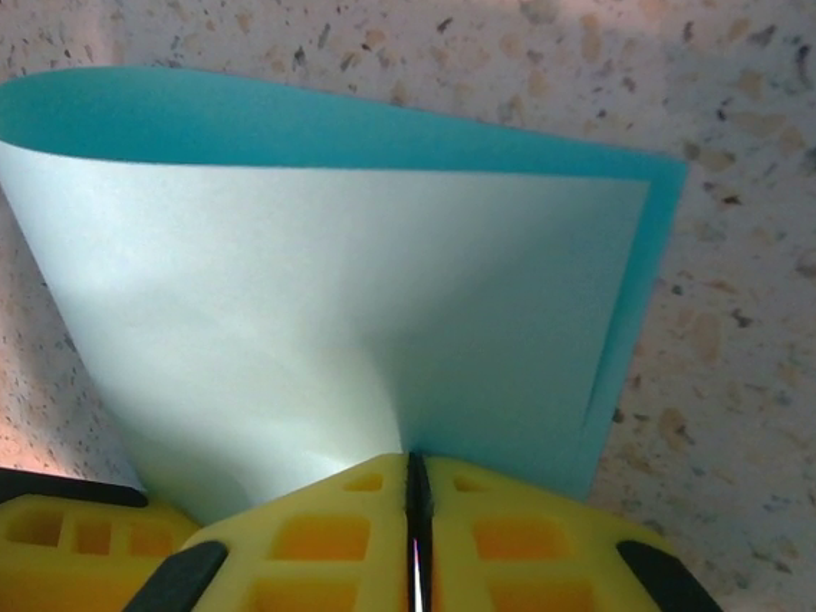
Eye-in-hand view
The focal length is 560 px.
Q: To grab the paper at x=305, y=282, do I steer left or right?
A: Should be left.
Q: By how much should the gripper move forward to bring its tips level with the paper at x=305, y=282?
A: That'd be 7 mm.
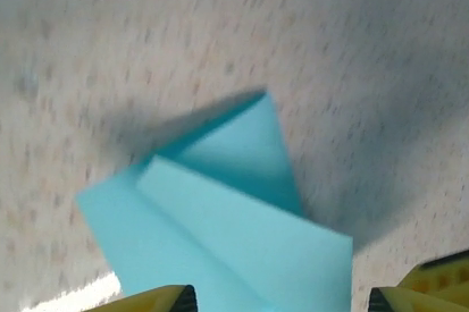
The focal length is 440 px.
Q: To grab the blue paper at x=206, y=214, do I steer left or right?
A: Should be left.
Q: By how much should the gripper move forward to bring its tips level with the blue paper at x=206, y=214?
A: That'd be 92 mm.
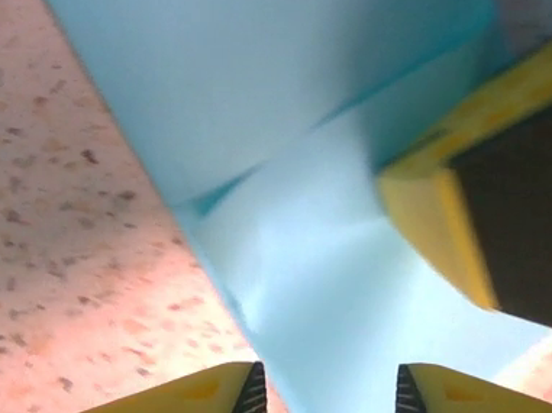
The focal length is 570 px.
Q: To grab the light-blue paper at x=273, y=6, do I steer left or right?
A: Should be left.
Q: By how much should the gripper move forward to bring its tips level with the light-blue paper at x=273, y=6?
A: That'd be 67 mm.
